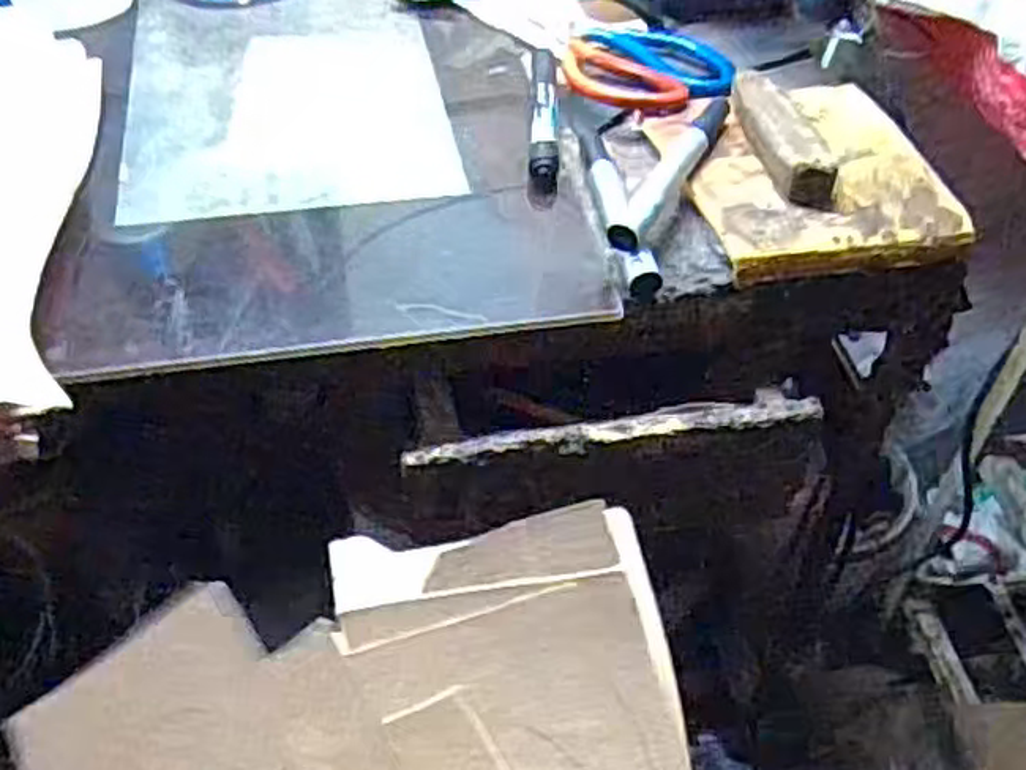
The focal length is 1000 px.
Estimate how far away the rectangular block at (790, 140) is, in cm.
55.1
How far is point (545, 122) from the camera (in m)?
0.584
